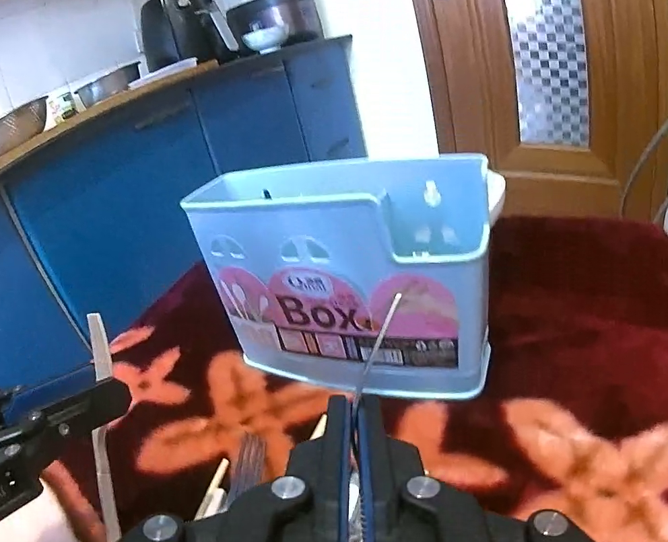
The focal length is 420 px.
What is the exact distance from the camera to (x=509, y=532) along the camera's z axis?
0.062 metres

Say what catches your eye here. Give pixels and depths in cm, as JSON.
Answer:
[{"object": "metal fork", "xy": [379, 341], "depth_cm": 24.3}]

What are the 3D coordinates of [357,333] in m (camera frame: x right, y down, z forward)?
(0.015, 0.038, 0.251)

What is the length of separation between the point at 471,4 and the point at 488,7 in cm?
5.6

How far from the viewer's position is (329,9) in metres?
1.323

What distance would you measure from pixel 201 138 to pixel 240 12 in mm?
655

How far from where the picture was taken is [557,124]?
1210mm

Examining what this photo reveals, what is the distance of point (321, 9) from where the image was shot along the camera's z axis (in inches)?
52.58

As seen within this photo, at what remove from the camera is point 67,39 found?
3.065 ft

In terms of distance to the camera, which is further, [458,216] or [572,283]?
[572,283]

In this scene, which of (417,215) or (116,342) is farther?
(116,342)

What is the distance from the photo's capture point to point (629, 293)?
29.0cm

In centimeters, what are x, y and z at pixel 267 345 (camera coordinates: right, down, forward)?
(-4.9, 5.5, 30.0)

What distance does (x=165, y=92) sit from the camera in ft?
2.526

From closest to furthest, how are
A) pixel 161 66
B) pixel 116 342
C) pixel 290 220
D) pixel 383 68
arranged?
pixel 290 220
pixel 116 342
pixel 161 66
pixel 383 68

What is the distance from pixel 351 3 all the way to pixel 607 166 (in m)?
1.072

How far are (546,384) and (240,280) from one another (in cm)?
21.6

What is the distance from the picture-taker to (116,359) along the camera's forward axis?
360 mm
